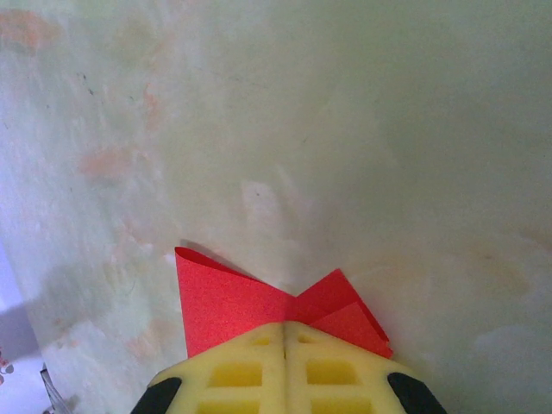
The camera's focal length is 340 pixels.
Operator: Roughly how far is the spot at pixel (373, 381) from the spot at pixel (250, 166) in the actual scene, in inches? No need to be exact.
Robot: approx. 2 in
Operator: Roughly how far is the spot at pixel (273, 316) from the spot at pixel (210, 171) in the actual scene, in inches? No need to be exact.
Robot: approx. 2 in
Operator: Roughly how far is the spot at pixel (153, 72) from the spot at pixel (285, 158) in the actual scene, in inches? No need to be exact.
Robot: approx. 2 in
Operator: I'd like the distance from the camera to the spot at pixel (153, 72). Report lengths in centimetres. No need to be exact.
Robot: approx. 11 cm
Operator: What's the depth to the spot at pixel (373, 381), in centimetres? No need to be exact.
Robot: approx. 6 cm
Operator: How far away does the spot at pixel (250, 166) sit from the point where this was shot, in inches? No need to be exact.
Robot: approx. 3 in
